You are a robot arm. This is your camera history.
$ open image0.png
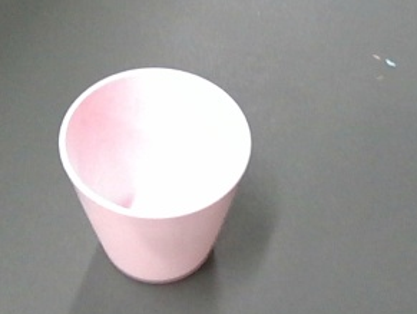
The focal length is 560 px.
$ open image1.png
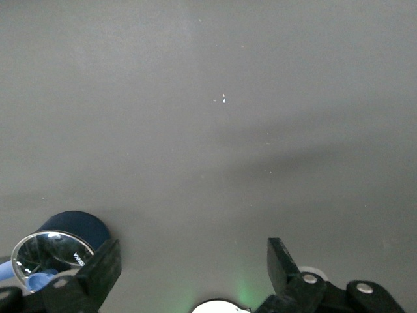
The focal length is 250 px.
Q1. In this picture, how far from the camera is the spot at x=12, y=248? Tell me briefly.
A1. Depth: 23.4in.

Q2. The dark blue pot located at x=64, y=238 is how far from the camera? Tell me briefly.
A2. Somewhere near 19.2in.

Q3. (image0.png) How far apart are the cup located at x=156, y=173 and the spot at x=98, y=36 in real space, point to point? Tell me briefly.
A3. The distance is about 5.3in.

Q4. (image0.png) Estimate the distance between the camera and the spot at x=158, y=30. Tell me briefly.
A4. Somewhere near 15.3in.

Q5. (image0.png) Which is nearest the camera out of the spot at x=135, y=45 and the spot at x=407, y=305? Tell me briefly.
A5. It looks like the spot at x=407, y=305 is nearer.

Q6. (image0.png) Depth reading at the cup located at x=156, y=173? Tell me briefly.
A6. Around 11.4in.

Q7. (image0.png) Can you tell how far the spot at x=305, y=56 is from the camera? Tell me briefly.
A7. Around 15.0in.

